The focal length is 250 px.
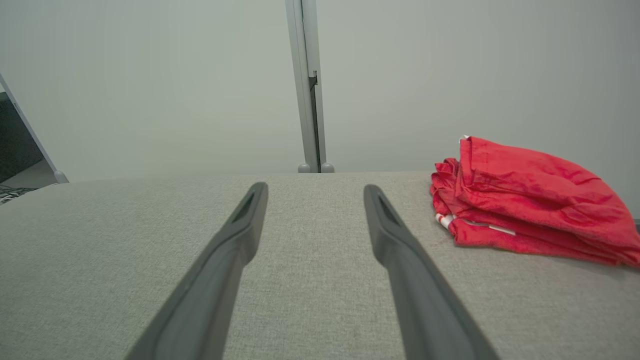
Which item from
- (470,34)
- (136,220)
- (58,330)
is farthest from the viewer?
(470,34)

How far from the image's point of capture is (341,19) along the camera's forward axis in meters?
0.556

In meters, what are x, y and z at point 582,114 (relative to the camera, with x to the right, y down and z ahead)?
(0.653, -0.152, 0.581)

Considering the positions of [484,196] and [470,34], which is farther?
[470,34]

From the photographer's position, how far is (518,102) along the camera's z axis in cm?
59.1

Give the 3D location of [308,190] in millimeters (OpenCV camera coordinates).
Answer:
(-17, 22, 385)

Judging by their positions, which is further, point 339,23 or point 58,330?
point 339,23

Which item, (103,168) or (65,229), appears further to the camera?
(103,168)

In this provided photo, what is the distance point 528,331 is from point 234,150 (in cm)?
74.5

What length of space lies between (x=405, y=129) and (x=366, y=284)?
0.527 metres

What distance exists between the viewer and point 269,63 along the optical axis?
0.624 metres

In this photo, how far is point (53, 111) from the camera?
0.783 metres

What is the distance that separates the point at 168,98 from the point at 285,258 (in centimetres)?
67.9

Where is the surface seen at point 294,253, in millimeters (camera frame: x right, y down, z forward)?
(-26, 83, 262)

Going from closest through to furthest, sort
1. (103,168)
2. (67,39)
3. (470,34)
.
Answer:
1. (470,34)
2. (67,39)
3. (103,168)

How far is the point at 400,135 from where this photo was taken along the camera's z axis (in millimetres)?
671

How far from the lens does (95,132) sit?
31.47 inches

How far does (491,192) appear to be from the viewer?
0.872 feet

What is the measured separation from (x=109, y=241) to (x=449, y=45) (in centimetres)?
72.4

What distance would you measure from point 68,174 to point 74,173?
0.041 metres

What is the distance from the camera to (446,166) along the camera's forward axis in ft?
1.164

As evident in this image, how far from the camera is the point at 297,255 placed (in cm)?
26.0

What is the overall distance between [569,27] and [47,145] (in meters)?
1.593
